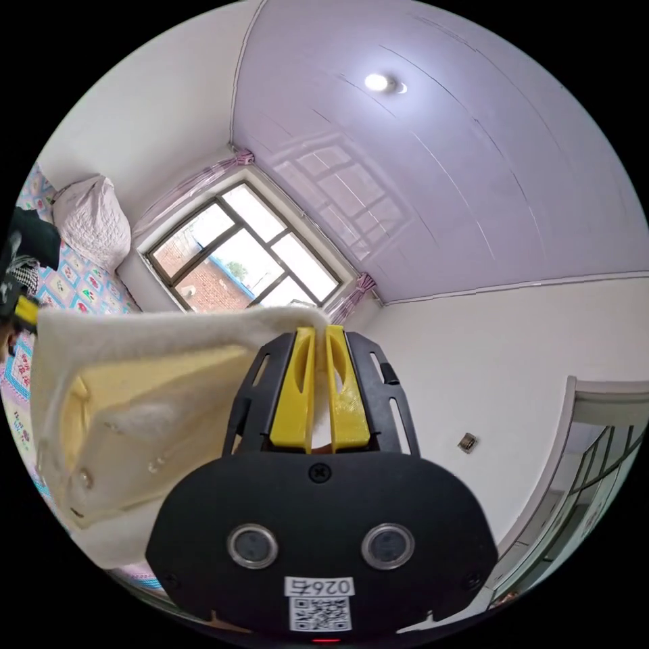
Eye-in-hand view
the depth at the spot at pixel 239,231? 2.03 m
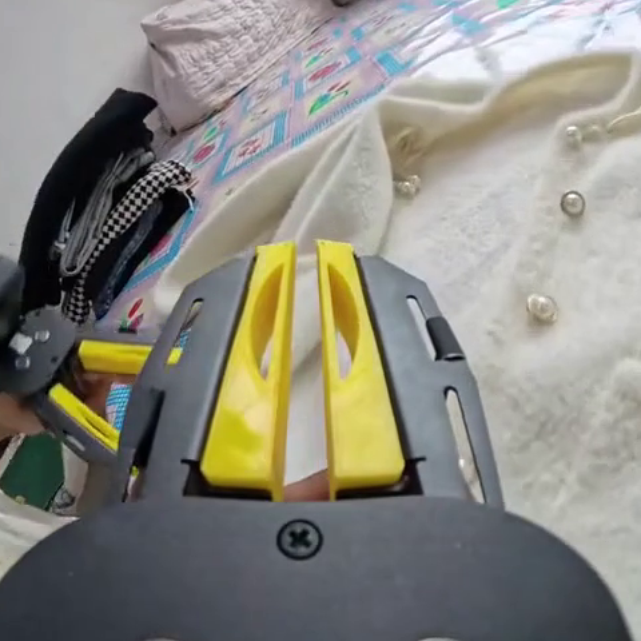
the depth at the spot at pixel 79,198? 0.69 m
